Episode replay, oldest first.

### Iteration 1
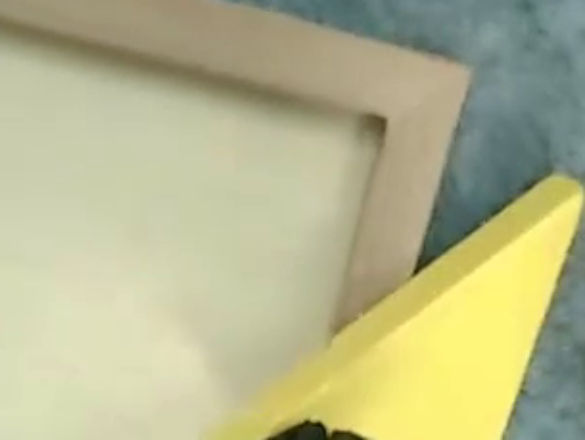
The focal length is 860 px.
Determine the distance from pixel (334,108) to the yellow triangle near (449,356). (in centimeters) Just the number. 4.2
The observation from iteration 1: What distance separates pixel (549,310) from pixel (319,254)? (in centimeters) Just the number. 3.9

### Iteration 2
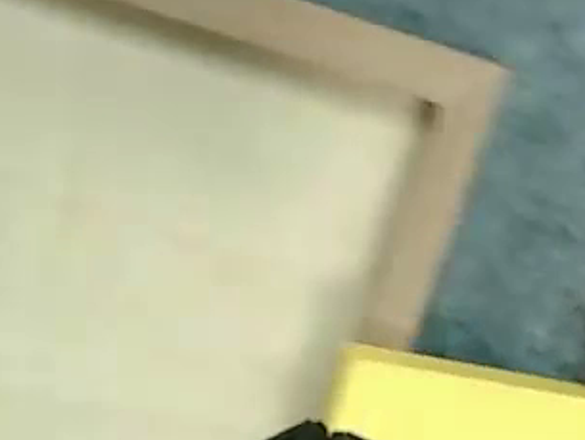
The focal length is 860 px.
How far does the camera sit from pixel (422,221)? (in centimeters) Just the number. 16.1
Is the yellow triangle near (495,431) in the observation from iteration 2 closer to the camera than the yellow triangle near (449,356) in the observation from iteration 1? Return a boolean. False
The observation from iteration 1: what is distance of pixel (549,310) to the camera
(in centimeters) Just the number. 13.9

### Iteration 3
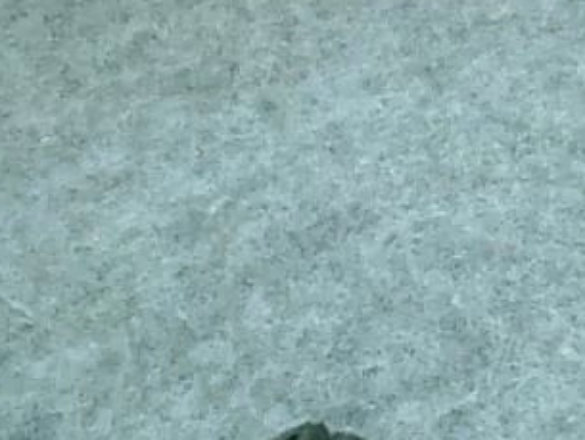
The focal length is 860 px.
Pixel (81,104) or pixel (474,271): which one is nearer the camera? pixel (474,271)
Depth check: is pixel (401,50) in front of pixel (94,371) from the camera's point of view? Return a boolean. False
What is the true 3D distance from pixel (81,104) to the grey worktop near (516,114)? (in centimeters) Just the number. 11.4
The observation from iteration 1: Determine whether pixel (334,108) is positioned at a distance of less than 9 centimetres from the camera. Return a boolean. False
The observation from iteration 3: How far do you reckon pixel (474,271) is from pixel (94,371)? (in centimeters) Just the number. 8.7
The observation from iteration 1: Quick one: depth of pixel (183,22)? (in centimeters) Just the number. 12.9
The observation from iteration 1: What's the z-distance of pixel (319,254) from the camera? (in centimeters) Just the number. 14.0
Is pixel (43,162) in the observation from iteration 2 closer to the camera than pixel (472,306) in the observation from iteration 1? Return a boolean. False
